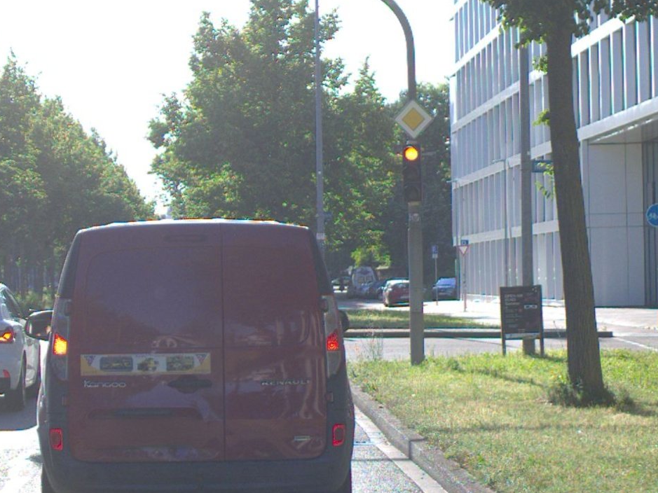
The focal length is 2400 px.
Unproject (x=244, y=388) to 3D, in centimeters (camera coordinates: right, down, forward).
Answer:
(-46, 75, 1286)

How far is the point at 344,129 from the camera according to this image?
76410 mm

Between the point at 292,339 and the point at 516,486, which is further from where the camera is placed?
the point at 516,486

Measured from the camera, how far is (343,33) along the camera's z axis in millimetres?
78247

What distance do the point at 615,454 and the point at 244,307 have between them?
5350 millimetres

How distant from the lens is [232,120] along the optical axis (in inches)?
3078

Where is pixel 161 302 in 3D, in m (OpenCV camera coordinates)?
(-0.90, 0.30, 12.88)

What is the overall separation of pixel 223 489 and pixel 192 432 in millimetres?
356

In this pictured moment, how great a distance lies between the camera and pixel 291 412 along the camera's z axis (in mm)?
12895

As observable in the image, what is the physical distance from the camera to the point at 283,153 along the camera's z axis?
7655cm

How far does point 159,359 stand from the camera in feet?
42.1

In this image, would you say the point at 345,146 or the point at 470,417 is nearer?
the point at 470,417

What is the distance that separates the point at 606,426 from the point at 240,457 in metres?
8.34

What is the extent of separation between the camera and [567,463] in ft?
55.1

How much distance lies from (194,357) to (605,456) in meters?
5.46

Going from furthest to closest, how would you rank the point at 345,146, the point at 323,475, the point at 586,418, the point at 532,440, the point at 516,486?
the point at 345,146 → the point at 586,418 → the point at 532,440 → the point at 516,486 → the point at 323,475

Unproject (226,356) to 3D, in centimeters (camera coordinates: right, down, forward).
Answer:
(-55, 59, 1287)

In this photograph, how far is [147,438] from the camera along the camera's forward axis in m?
12.9

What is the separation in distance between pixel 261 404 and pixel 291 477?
0.43 metres

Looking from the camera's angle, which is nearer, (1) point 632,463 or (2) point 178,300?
(2) point 178,300

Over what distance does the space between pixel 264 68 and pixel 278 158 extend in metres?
2.96

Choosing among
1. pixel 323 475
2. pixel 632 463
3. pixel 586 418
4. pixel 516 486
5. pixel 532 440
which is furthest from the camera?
pixel 586 418

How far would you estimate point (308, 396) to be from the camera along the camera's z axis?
42.4 feet
